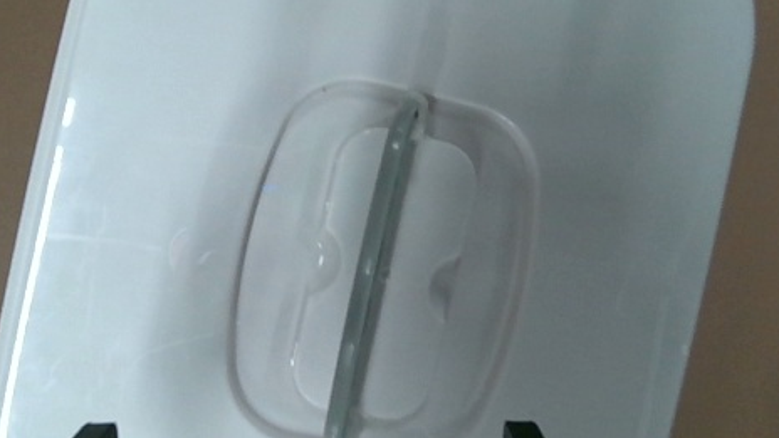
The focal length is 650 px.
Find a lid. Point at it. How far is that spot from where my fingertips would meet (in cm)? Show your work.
Where the fingertips would meet: at (311, 437), depth ≈ 16.4 cm
Lid: at (195, 34), depth ≈ 20.5 cm
Forward = object depth - fingertip depth = 20.5 - 16.4 = 4.1 cm
Right of the fingertips ≈ -3.9 cm
Down from the fingertips ≈ -11.2 cm
Distance = √(forward² + right² + down²) = √(4.1² + (-3.9)² + (-11.2)²) = 12.5 cm
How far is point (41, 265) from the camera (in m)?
0.206
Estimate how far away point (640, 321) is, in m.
0.239
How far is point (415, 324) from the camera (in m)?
0.222
